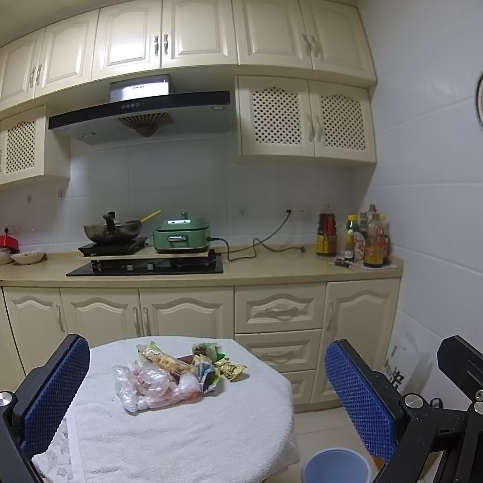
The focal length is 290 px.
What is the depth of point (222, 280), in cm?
119.7
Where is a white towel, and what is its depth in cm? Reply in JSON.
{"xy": [178, 460], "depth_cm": 37.4}
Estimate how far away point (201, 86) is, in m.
1.420
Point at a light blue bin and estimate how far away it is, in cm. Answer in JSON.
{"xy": [337, 474], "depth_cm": 77.8}
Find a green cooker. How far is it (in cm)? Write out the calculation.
Position in the image: (186, 233)
Edges: (154, 233), (209, 230)
Apparent size = √((209 − 154)² + (233 − 230)²) = 55 px
Real size ≈ 26.0 cm
Distance from the camera = focal length × real size / apparent size = 290 × 26.0 / 55 = 137.1 cm
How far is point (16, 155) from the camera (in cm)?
139.5
